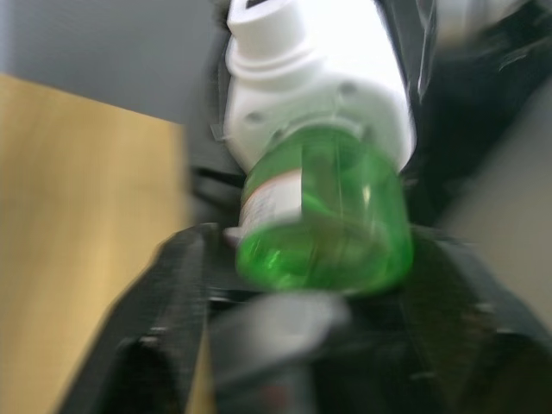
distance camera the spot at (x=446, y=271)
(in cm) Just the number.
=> 7.0
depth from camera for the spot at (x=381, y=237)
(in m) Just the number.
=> 0.073
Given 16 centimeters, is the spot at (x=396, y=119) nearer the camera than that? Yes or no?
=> yes
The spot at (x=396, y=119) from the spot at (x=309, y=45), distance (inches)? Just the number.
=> 1.1
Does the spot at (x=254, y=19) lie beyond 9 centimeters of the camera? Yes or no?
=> no
